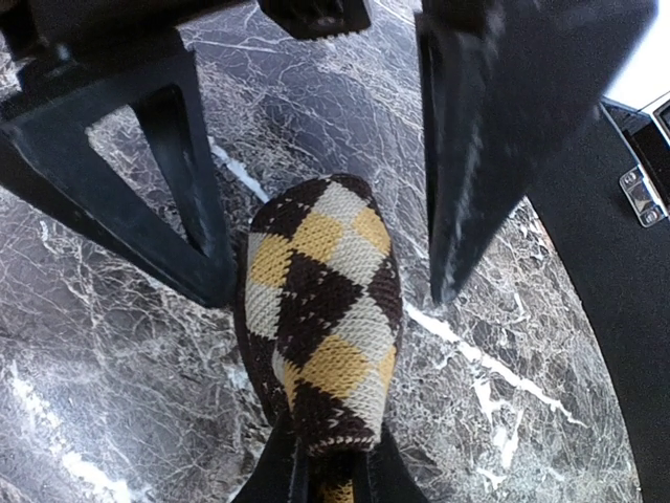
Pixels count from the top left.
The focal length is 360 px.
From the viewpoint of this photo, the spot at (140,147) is 127 millimeters away.
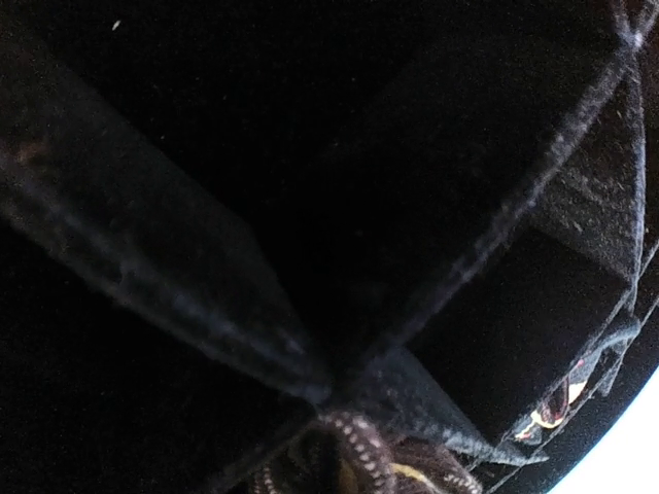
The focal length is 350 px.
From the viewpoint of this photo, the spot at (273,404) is 45 millimeters away.
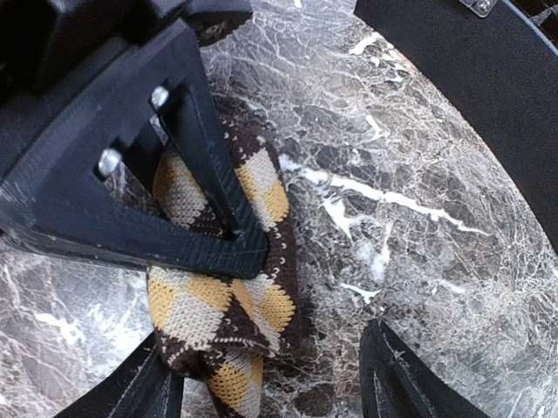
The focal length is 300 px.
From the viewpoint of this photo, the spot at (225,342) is 71 millimeters away.
